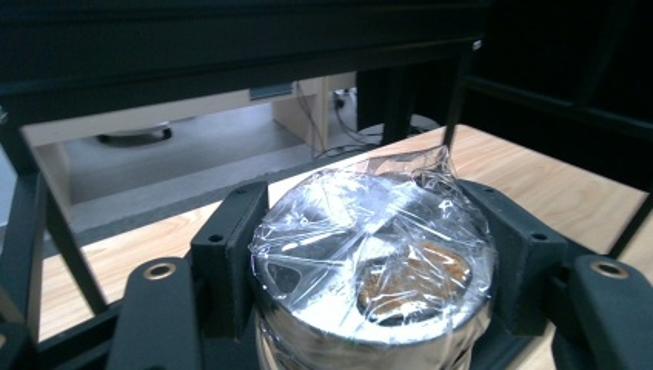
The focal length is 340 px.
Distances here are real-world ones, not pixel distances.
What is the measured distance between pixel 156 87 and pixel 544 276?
20.7 cm

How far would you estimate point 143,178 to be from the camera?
66.65 inches

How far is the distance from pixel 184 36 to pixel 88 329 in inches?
6.71

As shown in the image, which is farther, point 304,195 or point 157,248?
point 157,248

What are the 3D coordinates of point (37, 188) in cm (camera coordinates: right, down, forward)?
(-15.8, 0.2, 18.2)

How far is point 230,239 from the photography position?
0.07 meters

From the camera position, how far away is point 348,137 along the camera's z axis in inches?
83.23

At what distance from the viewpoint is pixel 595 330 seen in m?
0.05

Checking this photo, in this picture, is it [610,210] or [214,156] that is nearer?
[610,210]

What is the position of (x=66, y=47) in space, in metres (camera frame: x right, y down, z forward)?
(-0.126, -0.067, 0.161)

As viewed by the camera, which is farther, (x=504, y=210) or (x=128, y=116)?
(x=128, y=116)

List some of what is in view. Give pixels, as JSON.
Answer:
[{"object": "film-topped jar", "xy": [373, 261]}]

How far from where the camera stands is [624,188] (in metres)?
0.46

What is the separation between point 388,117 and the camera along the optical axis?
4.814 feet

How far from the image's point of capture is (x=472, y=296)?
0.07 metres

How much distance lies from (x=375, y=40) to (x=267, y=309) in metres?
0.25

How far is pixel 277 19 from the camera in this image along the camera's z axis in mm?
213

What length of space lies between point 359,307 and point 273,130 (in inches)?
89.05
